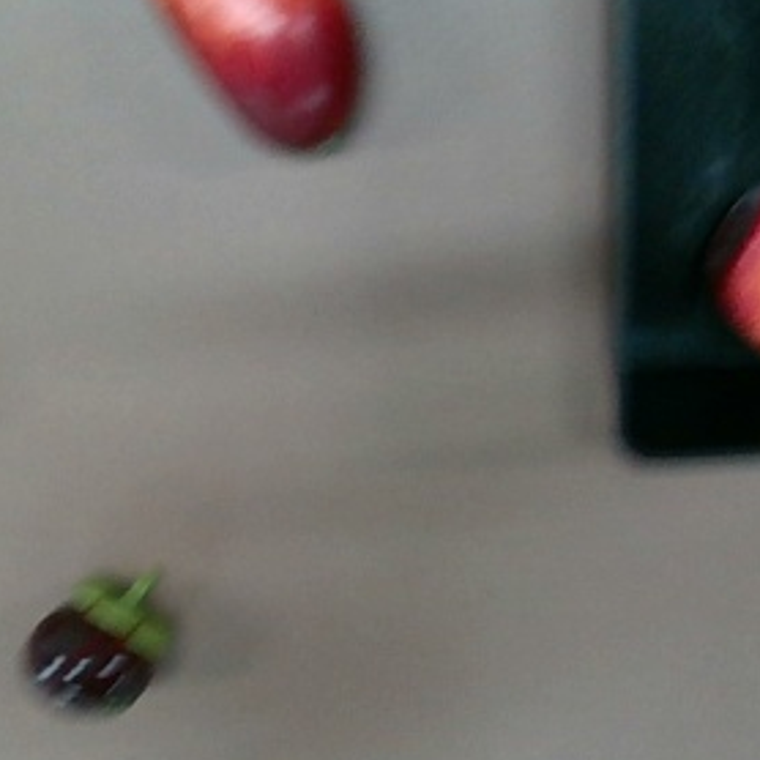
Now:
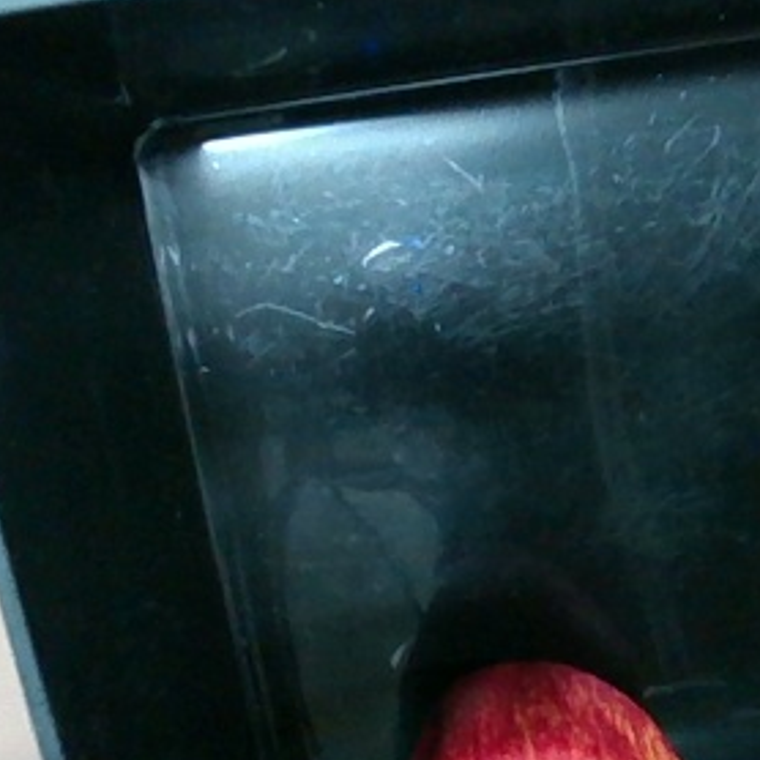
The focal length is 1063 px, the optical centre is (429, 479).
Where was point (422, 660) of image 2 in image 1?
[716, 191]
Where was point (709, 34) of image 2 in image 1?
out of view
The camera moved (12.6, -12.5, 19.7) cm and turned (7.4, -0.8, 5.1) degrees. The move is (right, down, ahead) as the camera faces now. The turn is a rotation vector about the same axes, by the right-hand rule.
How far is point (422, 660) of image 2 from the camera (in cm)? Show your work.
Same point in image 1: (716, 191)
Lens distortion: small
With the camera's turn undone = (716, 191) rotated by (-7.4, 0.8, -5.1) degrees = (704, 309)
Shift in y = 309 − 660 = -351 px
Pixels from centre = 309 − 479 = -170 px
Depth = (focal length × move down − pixels from centre × move ahead) / shift = (1063 × (-12.5) − (-170) × 19.7) / (-351) = (-13287.5 − (-3349)) / (-351) = -9938.5 / (-351) = 28.3 cm
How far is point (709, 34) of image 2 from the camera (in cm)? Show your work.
Same point in image 1: out of view, so can't triangulate
Estimated depth ≈ 23.7 cm
